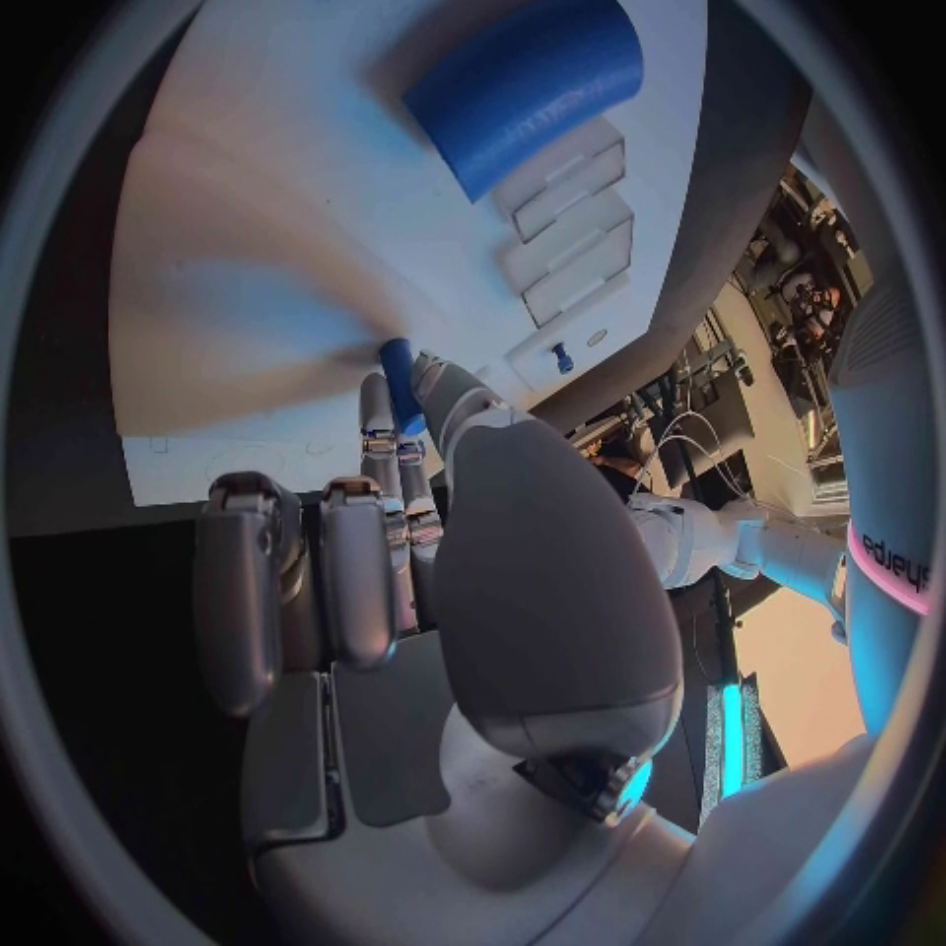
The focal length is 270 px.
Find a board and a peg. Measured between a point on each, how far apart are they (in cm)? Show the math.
Board: pixel (257, 259), depth ≈ 6.6 cm
Peg: pixel (401, 377), depth ≈ 12.1 cm
Difference across the image ≈ 5.1 cm
Depth difference = 12.1 - 6.6 = 5.5 cm
Total distance = √(difference across the image² + depth difference²) = √(5.1² + 5.5²) = 7.5 cm
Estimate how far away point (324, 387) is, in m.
0.144
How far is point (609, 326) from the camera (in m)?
0.220
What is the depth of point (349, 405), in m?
0.172
